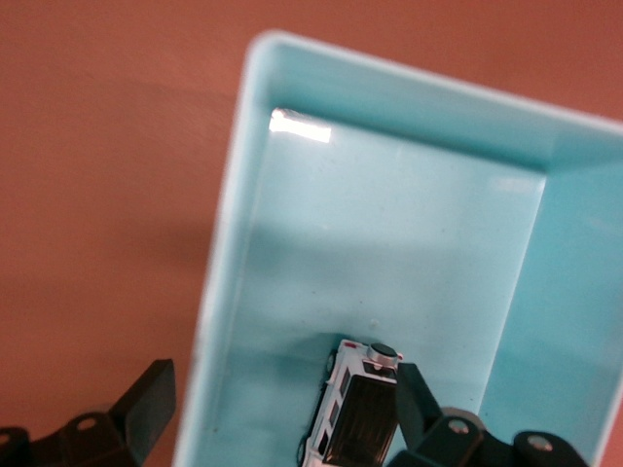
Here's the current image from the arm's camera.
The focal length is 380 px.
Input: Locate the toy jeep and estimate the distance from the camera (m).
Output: (x=352, y=417), 0.254 meters
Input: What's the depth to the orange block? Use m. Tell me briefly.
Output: This image doesn't seem to have an orange block in it.
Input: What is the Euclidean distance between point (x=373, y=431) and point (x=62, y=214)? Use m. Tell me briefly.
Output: About 0.266 meters.
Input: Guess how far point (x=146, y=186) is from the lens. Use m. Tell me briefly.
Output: Its depth is about 0.270 meters.
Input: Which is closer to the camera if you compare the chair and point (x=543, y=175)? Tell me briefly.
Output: I can't spot any chair.
